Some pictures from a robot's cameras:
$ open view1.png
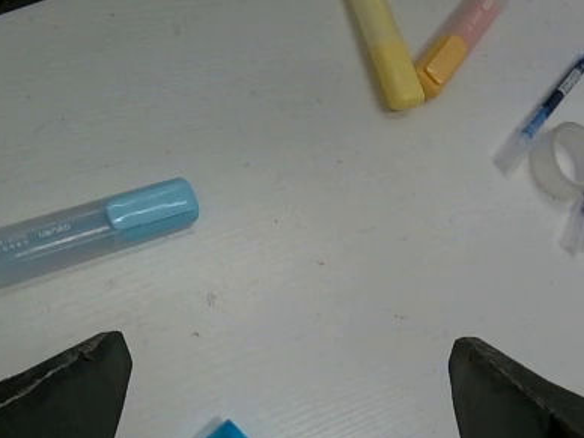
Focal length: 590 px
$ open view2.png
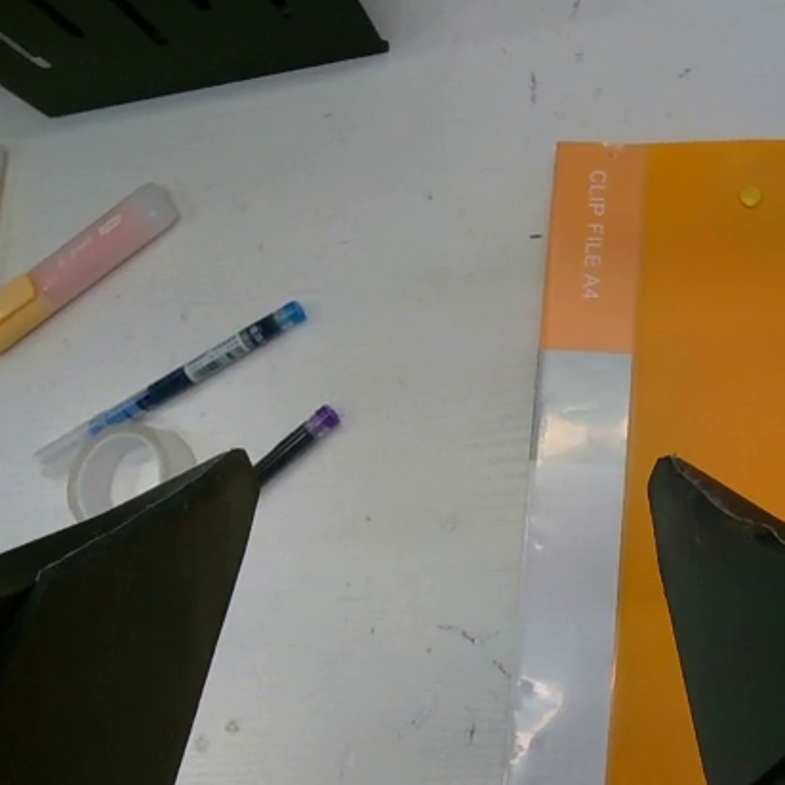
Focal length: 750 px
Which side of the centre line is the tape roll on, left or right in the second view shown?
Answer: Left.
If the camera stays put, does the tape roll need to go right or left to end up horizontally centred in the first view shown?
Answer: Left.
